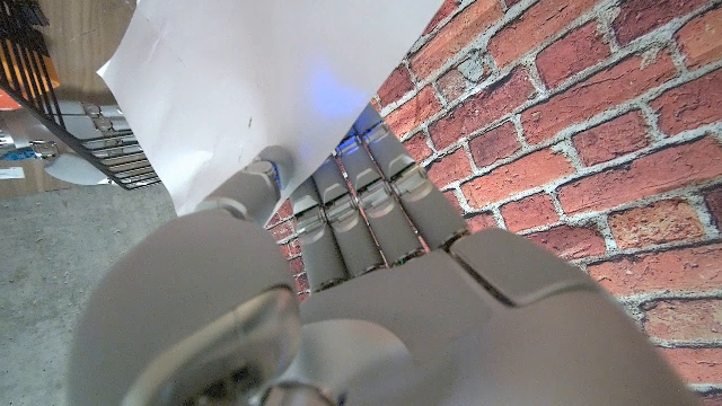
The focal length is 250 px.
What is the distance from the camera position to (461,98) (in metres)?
0.488

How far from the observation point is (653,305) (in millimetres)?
390

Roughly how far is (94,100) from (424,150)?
2.034ft

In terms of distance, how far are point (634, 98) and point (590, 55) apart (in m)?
0.084

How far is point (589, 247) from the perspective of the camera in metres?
0.427

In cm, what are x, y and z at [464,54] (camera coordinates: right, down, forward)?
(20.5, -26.6, 47.0)

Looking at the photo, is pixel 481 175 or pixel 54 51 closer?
pixel 54 51

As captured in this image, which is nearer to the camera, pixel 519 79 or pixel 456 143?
pixel 519 79

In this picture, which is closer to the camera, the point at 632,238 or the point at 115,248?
the point at 632,238

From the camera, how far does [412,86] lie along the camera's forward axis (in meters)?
0.540

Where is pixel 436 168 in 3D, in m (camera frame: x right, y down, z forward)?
(0.179, -0.082, 0.552)

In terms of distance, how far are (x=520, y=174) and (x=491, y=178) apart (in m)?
0.049

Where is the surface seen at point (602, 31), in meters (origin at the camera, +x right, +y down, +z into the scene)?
(0.366, -0.242, 0.371)

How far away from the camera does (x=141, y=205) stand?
776 millimetres

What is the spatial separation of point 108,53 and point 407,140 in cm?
52.8

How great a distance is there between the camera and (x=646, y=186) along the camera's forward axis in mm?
376

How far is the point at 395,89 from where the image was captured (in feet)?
1.852

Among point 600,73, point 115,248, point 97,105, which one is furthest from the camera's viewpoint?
point 115,248

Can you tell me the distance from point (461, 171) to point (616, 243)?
0.261 m

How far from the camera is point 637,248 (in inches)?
15.36

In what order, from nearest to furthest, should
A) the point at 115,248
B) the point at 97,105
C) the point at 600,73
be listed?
the point at 600,73
the point at 97,105
the point at 115,248

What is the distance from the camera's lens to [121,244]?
720 mm

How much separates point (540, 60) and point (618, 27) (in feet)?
0.297
